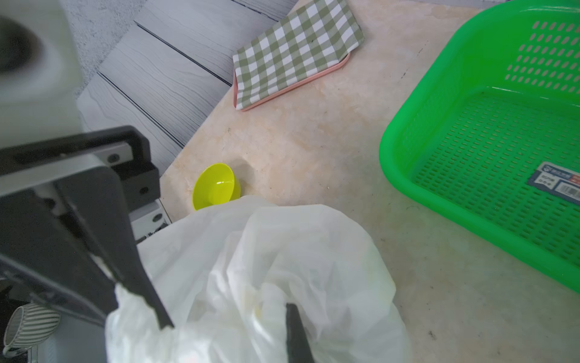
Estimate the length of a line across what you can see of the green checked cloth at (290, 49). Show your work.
Physical size ≈ 31.1 cm
Opposite edges: (236, 78), (354, 17)
Apparent size = √((354 - 236)² + (78 - 17)²) = 133 px
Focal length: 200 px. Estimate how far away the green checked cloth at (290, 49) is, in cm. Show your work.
Depth = focal length × physical size / apparent size = 200 × 31.1 / 133 = 46.8 cm
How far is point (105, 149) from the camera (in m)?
0.104
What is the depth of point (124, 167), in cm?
11.7
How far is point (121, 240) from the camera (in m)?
0.085
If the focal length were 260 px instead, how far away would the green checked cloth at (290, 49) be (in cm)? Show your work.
Depth = focal length × physical size / apparent size = 260 × 31.1 / 133 = 60.8 cm
